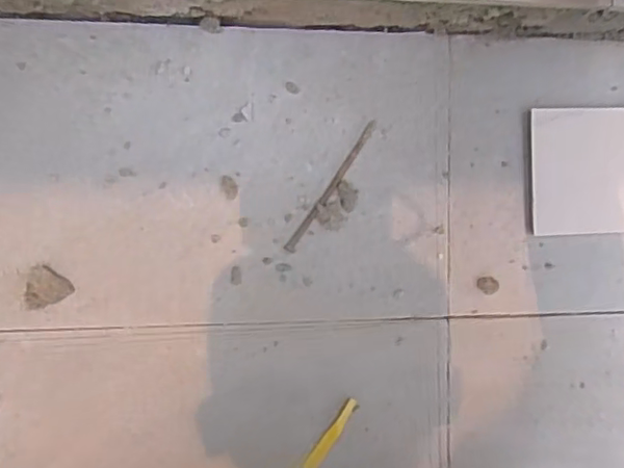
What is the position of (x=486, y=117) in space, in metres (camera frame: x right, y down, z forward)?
(0.121, -0.081, 0.440)

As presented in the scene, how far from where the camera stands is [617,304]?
0.459m

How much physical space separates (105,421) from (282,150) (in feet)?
0.693

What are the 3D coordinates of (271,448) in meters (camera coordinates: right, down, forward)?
(-0.027, 0.144, 0.426)

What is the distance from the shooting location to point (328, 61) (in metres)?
0.425

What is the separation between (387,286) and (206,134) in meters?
0.159

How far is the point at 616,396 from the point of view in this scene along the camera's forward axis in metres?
0.456

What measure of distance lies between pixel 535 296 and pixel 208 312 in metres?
0.227

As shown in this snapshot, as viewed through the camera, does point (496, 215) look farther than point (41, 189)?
Yes

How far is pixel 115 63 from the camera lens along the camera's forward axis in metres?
0.406

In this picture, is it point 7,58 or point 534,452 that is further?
point 534,452

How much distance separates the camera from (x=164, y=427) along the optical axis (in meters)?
0.418

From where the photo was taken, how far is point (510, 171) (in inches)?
17.45

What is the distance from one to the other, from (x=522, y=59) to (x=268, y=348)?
0.266 m

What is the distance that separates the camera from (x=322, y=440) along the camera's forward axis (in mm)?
431

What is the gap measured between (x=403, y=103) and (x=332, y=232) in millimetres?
101

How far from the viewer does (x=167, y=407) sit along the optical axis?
0.418m

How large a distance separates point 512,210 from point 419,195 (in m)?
0.067

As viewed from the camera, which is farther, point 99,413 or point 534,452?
point 534,452

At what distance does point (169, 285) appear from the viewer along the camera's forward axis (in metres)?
0.417

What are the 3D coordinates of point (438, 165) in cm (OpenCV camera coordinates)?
(8.7, -4.7, 43.9)
